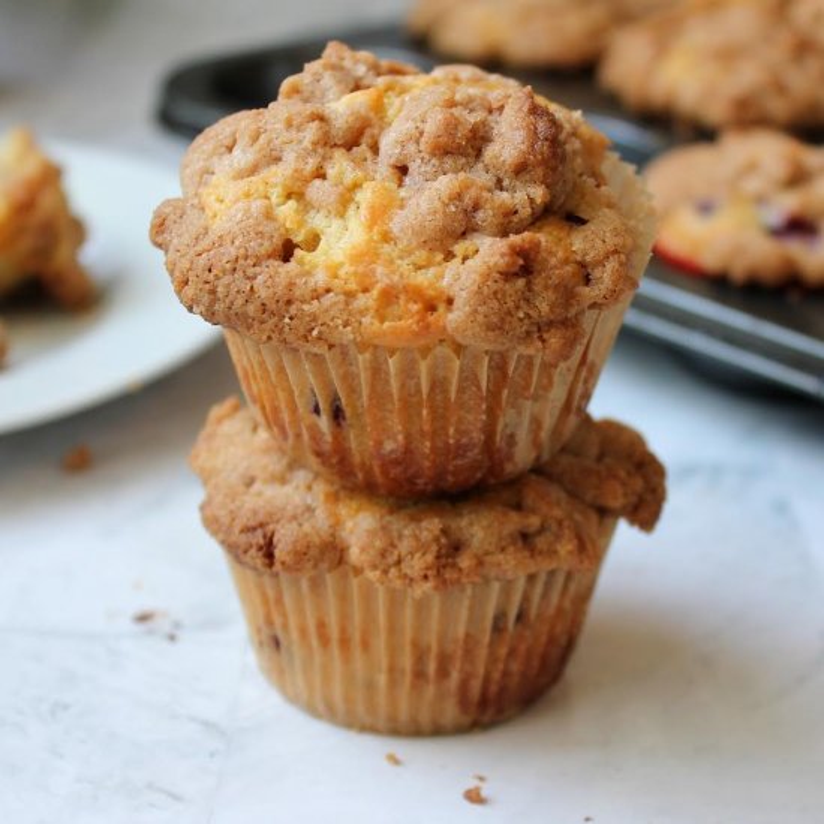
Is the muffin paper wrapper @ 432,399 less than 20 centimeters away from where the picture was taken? nope
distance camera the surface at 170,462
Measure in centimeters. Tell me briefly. 43.3 centimeters from the camera.
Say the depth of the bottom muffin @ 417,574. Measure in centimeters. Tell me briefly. Looks like 32.8 centimeters.
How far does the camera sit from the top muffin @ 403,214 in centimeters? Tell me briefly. Close to 31.1 centimeters.
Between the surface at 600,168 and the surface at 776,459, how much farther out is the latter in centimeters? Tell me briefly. The surface at 776,459 is farther by 11.0 centimeters.
